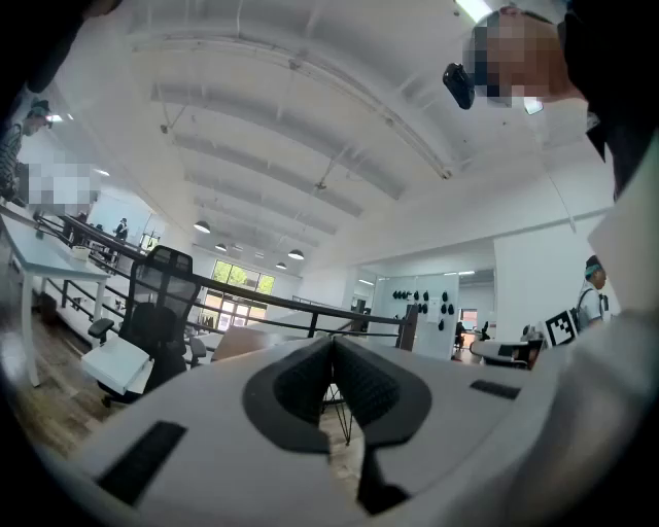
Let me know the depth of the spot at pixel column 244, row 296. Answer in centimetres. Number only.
123.4
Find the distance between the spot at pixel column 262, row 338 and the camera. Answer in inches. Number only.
38.0
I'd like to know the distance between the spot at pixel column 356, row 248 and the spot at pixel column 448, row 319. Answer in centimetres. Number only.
306.1
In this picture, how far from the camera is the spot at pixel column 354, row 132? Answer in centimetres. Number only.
215.9
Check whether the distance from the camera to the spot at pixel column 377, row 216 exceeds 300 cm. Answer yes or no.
yes
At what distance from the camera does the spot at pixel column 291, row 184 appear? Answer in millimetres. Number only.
3657
